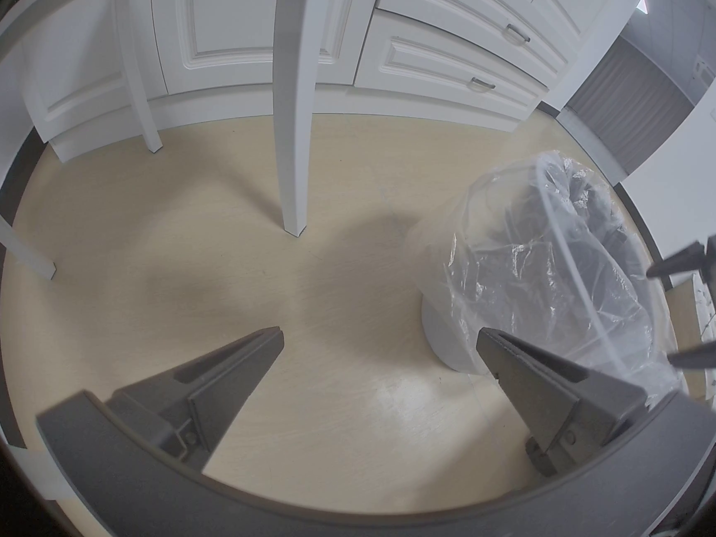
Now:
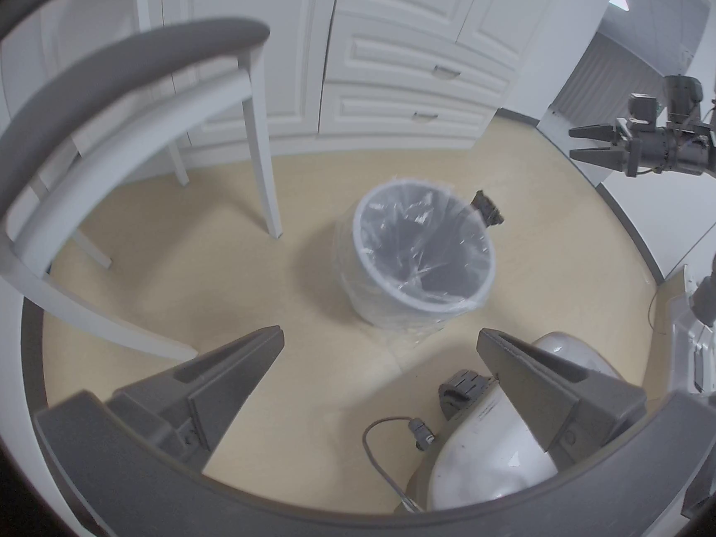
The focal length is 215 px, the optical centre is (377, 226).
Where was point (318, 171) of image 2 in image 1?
[350, 138]
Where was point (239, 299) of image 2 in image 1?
hidden
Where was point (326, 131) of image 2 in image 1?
[363, 85]
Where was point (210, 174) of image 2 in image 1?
[193, 135]
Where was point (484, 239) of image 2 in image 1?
[632, 255]
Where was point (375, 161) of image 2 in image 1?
[420, 132]
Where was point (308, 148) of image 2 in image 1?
[335, 106]
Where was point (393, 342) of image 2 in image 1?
[478, 388]
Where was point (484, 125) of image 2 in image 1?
[532, 108]
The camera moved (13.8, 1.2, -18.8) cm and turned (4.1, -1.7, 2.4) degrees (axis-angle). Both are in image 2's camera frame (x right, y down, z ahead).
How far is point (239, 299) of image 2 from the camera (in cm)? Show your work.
Match in image 1: hidden, so can't triangulate
Depth ≈ 39.6 cm
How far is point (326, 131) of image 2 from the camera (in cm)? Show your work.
Match in image 1: (363, 85)
Lens distortion: too large to triangulate
Depth ≈ 67.5 cm
